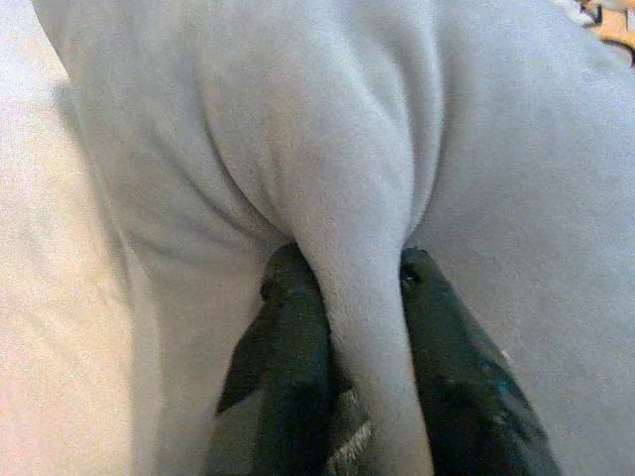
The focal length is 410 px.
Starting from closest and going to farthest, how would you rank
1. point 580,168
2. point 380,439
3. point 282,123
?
point 380,439
point 282,123
point 580,168

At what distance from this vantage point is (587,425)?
0.08 m

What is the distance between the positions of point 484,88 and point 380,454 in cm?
8.2

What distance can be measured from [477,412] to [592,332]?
0.173ft

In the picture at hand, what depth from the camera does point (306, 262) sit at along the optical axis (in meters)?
0.08

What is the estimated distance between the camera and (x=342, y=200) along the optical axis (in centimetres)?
7.2

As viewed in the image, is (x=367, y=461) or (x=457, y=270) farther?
(x=457, y=270)

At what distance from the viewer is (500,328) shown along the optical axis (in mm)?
92

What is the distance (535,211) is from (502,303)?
0.03 meters

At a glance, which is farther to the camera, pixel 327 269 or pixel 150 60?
pixel 150 60

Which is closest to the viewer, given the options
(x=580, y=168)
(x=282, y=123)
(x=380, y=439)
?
(x=380, y=439)

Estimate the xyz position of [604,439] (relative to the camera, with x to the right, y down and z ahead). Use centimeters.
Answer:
(5.6, 4.0, 8.0)

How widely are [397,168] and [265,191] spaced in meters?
0.03

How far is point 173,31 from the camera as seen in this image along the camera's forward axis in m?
0.10

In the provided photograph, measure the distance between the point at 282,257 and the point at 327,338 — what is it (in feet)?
0.09

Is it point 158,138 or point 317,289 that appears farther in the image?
point 158,138

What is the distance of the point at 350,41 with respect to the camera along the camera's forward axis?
85 millimetres

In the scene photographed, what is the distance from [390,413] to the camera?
0.199 feet

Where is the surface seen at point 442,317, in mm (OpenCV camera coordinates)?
(19, 13, 65)

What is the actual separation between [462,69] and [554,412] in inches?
3.04

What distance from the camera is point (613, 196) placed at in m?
0.10

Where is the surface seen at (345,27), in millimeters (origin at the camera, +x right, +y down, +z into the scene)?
(5, -45, 85)

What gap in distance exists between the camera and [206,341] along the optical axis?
11.2cm
